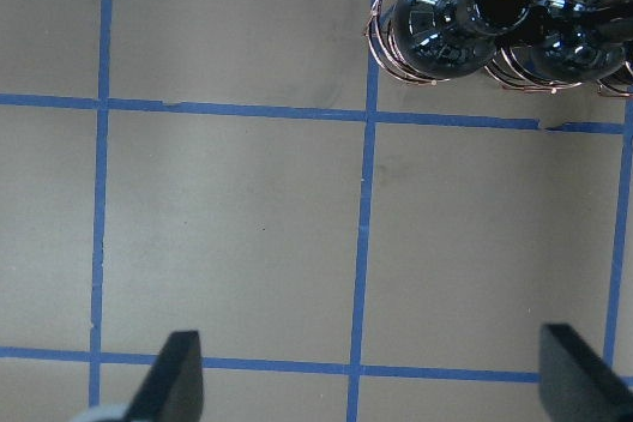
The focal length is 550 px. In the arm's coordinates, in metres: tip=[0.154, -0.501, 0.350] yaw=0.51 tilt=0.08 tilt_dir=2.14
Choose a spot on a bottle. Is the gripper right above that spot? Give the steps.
Bottle: pixel (451, 12)
Where the gripper would land: (342, 195)
Gap right in the picture ~ 0.061 m
Gap up in the picture ~ 0.128 m
Picture right, in the arm's axes = (cos(yaw), sin(yaw)) = (cos(0.51), sin(0.51)) = (0.873, 0.488)
Picture up, in the arm's axes = (-sin(yaw), cos(yaw)) = (-0.488, 0.873)
Move = gap right * picture right + gap up * picture up = 0.061 * (0.873, 0.488) + 0.128 * (-0.488, 0.873) = (-0.009, 0.142) m
New position = tip + move = (0.154, -0.501) + (-0.009, 0.142) = (0.145, -0.359) m
Length of the move = sqrt((-0.009)**2 + 0.142**2) = 0.142 m
Lined up (within 0.02 m)? 0.142 >= 0.02, so no
